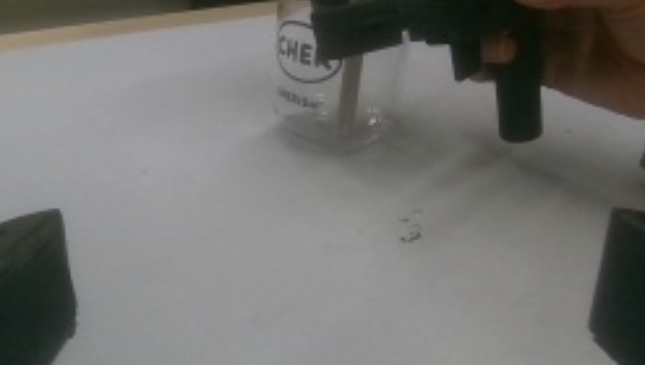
Input: By how much does the camera's distance to point (306,262) exceed its distance to point (332,335)? Round it.
Output: About 3 centimetres
Input: Judging from the image, how far is point (575,233) from point (126,155)? Round it.
Output: About 22 centimetres
Input: I need to know: is point (575,233) over 50 centimetres from the camera?
Output: No
Input: State how much farther from the camera point (338,27) is than point (395,293). Round it.
Output: About 4 centimetres
Input: Point (126,155) closer than point (429,134)?
Output: Yes
Input: Based on this photo, what's the distance between point (395,293) and point (332,335)? Round it.
Output: About 4 centimetres
